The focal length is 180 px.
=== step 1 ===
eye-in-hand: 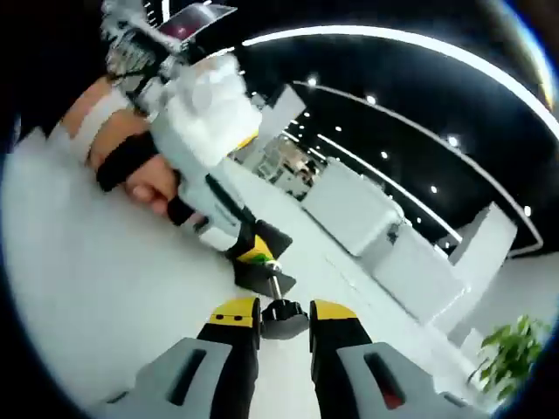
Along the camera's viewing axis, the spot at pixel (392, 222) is 66.8cm out.
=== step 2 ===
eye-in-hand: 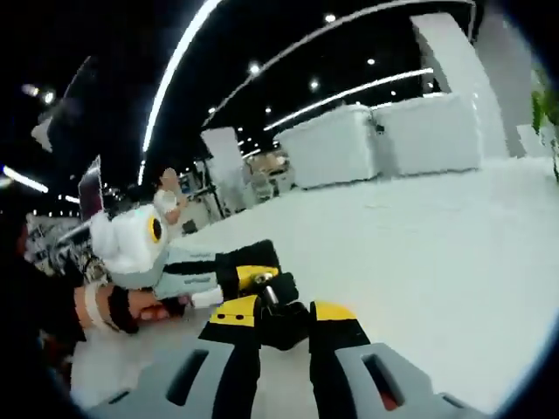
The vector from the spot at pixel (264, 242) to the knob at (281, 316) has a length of 11.1cm.
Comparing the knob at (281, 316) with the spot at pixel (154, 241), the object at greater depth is the spot at pixel (154, 241).
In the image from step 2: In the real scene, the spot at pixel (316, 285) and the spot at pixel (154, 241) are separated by 17.1cm, point to point.
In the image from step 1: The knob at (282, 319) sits 10.9cm from the camera.
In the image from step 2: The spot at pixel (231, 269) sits 18.1cm from the camera.
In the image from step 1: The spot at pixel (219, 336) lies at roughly 6.1cm from the camera.
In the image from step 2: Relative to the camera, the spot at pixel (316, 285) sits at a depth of 18.4cm.
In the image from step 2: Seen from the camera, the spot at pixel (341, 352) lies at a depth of 5.3cm.
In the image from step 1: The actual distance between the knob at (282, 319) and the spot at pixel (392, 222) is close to 70.9cm.
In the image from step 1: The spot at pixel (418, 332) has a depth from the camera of 36.0cm.
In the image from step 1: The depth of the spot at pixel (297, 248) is 37.4cm.
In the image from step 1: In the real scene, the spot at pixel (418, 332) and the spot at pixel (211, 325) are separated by 61.9cm, point to point.
